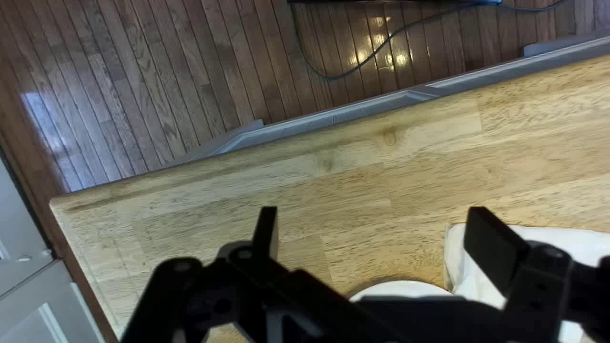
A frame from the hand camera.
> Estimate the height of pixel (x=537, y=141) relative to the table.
Its height is 0.0 centimetres.
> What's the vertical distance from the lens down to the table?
The camera is at 35.4 centimetres.
